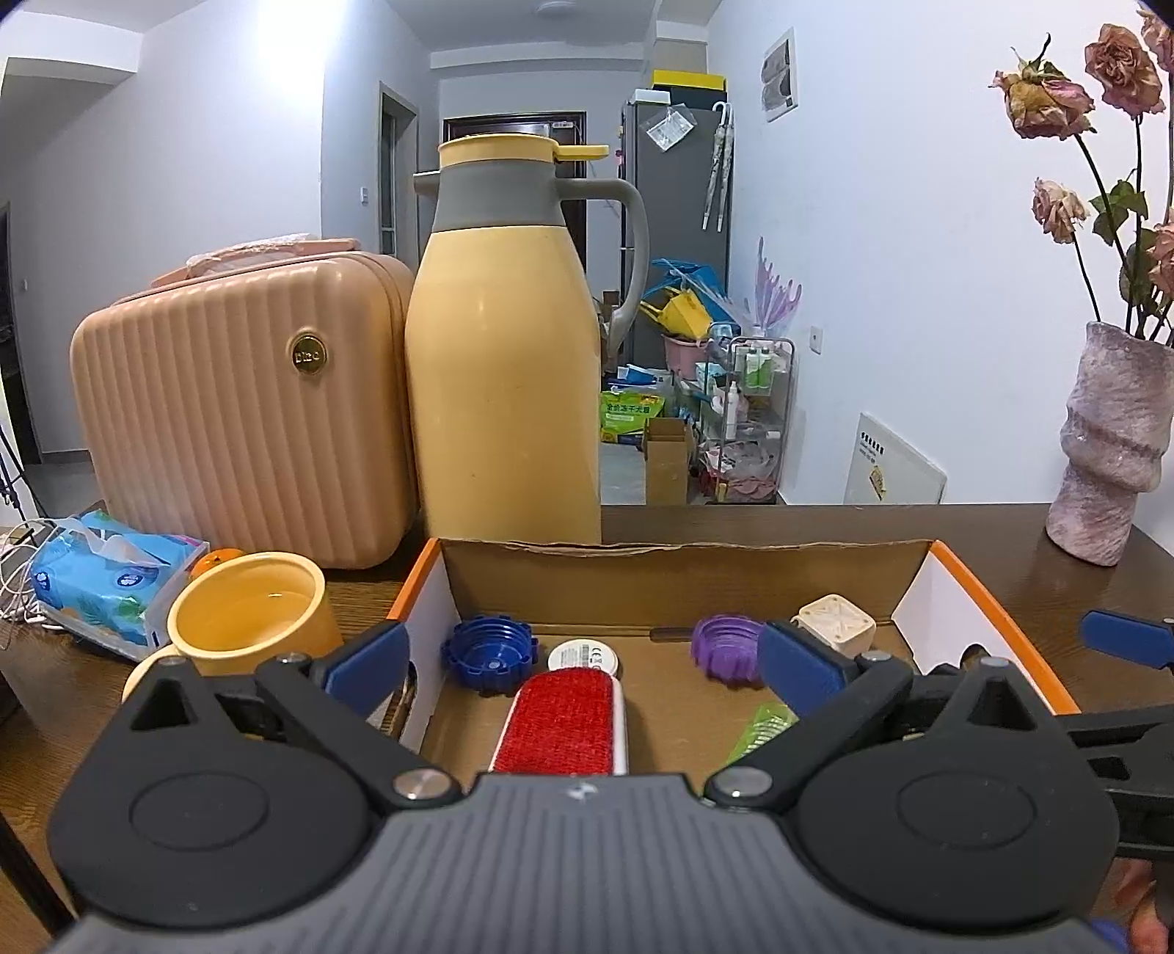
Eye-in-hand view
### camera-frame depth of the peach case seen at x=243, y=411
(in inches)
13

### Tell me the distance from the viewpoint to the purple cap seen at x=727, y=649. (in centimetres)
30

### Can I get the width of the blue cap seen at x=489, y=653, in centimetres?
5

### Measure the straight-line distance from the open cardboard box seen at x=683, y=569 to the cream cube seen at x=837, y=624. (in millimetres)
102

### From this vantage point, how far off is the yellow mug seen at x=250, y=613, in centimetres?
28

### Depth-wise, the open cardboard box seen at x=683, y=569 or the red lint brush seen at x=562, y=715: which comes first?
red lint brush

